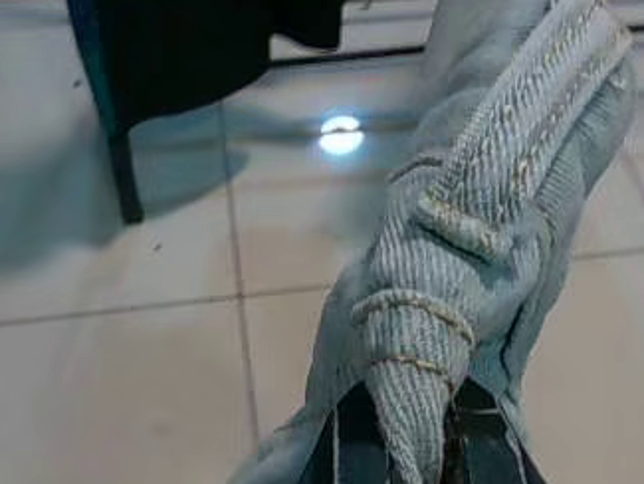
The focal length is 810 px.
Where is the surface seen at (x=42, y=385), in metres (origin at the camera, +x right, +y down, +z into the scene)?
(-0.312, 0.161, 0.901)

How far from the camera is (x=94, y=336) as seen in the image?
0.94m

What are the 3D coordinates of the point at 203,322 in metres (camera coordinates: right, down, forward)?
(-0.140, 0.095, 0.951)

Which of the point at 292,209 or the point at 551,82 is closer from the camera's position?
the point at 551,82

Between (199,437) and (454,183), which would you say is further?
(199,437)

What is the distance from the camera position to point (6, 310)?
37.81 inches

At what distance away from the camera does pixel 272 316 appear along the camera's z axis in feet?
3.14

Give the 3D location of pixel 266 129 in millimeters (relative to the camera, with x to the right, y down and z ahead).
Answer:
(-77, -157, 1147)

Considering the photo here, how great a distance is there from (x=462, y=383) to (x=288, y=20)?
0.94 metres

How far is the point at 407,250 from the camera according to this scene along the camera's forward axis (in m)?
0.10

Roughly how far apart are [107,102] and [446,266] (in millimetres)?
843

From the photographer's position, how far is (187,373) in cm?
91.0

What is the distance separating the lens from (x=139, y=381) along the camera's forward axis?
904mm

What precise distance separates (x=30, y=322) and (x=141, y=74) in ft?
1.05

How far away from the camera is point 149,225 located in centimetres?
104.1

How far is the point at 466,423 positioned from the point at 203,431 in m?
0.82

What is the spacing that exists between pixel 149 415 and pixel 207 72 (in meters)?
0.39

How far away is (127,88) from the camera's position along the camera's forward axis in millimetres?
885

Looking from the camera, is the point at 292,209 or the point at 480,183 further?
the point at 292,209

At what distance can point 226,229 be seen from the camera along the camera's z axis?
1037 millimetres

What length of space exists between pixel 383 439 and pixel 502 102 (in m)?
0.05
